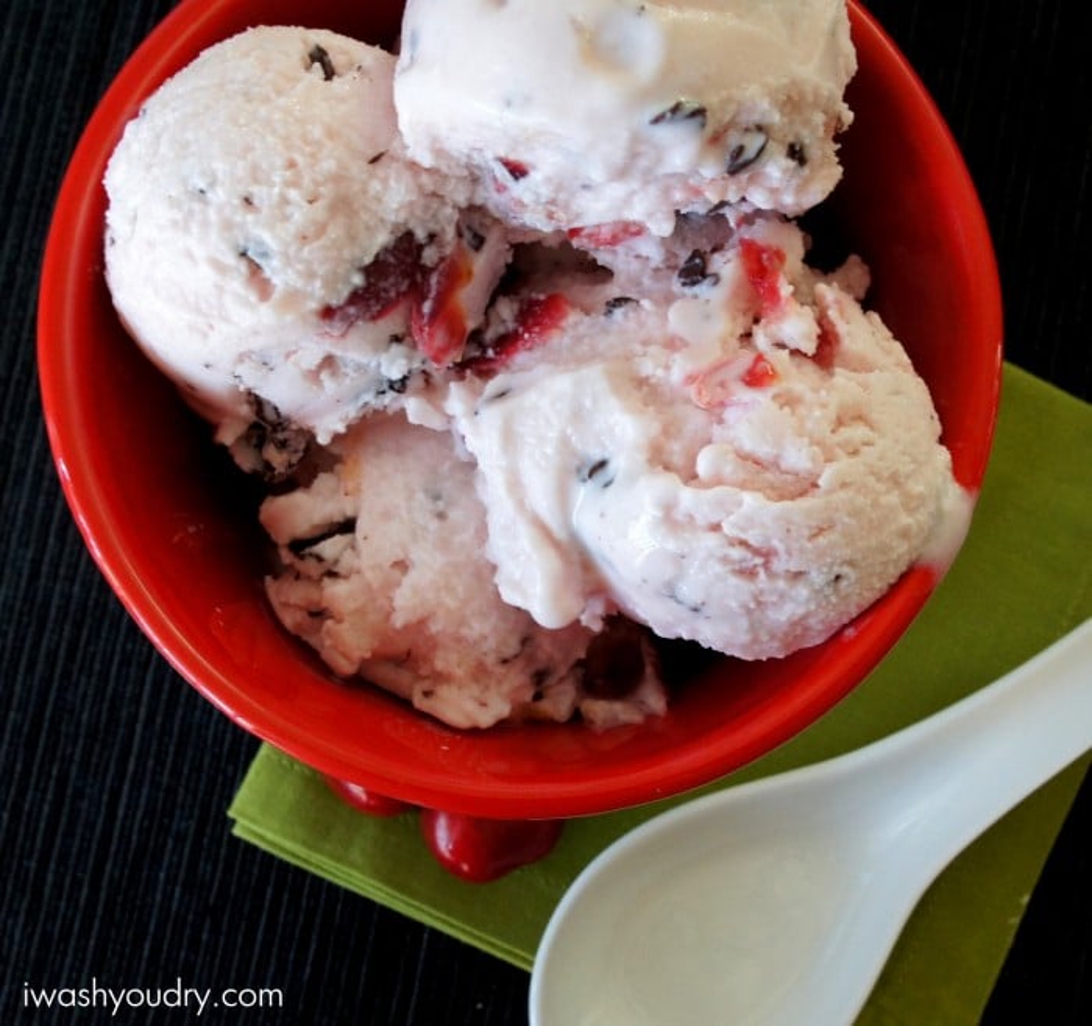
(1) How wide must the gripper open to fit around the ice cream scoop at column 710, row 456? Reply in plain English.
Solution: My estimate is 5.6 centimeters.
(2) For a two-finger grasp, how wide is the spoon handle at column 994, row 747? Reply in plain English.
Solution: I'd say 1.7 centimeters.
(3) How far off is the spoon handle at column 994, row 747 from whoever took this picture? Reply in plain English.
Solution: Roughly 28.9 centimeters.
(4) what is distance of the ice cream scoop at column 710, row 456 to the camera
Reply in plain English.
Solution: Looks like 22.8 centimeters.
